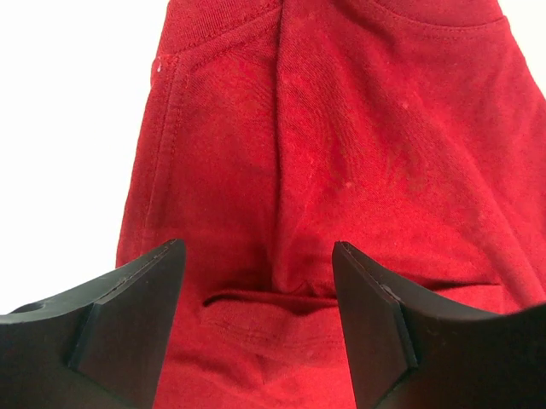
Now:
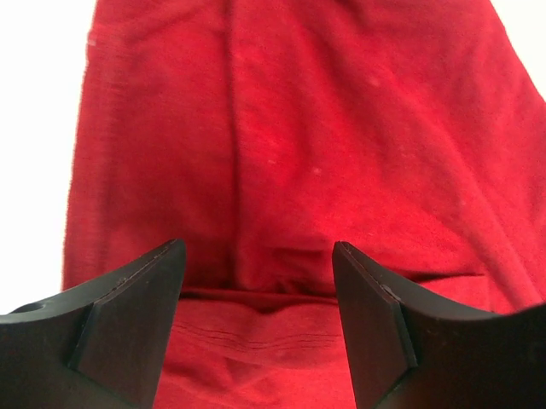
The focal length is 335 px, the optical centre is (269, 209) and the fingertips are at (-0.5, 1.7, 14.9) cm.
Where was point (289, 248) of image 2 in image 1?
[321, 255]
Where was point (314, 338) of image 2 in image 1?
[340, 339]
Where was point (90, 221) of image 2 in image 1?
[144, 227]
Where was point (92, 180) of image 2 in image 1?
[148, 190]
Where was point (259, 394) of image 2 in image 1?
[285, 392]
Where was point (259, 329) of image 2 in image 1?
[293, 329]
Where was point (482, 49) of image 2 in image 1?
[503, 76]
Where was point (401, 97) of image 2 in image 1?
[427, 119]
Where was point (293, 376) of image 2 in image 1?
[319, 375]
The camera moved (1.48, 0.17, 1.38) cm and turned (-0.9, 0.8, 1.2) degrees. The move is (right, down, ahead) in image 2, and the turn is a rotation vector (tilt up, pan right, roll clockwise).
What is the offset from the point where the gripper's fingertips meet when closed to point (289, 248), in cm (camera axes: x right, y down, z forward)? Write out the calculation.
In image 1: (321, 255)
Lens distortion: small
With the camera's turn undone = (321, 255) rotated by (0.9, -0.8, -1.2) degrees = (317, 249)
Disparity in x = 317 − 289 = 28 px
Pixels from centre = 317 − 269 = 48 px
Depth = (focal length × move right − pixels from centre × move ahead) ÷ disparity = (335 × 1.48 − 48 × 1.38) ÷ 28 = (495.8 − 66.24) ÷ 28 = 429.56 ÷ 28 = 15.3 cm
Right of the camera = (x − centre x) × depth ÷ focal length = (289 − 269) × 15.3 ÷ 335 = 0.9 cm
Down from the camera = (y − centre y) × depth ÷ focal length = (248 − 209) × 15.3 ÷ 335 = 1.8 cm
From the fingertips = (right, down, depth) − fingertips = (0.9, 1.8, 15.3) − (-0.5, 1.7, 14.9) = (1.4, 0.1, 0.4) cm
Would the fingertips close on that exact spot? yes
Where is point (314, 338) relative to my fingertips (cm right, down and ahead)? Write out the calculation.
In image 1: (340, 339)
Lens distortion: small
With the camera's turn undone = (340, 339) rotated by (0.9, -0.8, -1.2) degrees = (337, 331)
Disparity in x = 337 − 314 = 23 px
Pixels from centre = 337 − 269 = 68 px
Depth = (focal length × move right − pixels from centre × move ahead) ÷ disparity = (335 × 1.48 − 68 × 1.38) ÷ 23 = (495.8 − 93.84) ÷ 23 = 401.96 ÷ 23 = 17.5 cm
Right of the camera = (x − centre x) × depth ÷ focal length = (314 − 269) × 17.5 ÷ 335 = 2.4 cm
Down from the camera = (y − centre y) × depth ÷ focal length = (338 − 209) × 17.5 ÷ 335 = 6.7 cm
From the fingertips = (right, down, depth) − fingertips = (2.4, 6.7, 17.5) − (-0.5, 1.7, 14.9) = (2.9, 5.0, 2.6) cm
Would the fingertips close on that exact spot? no
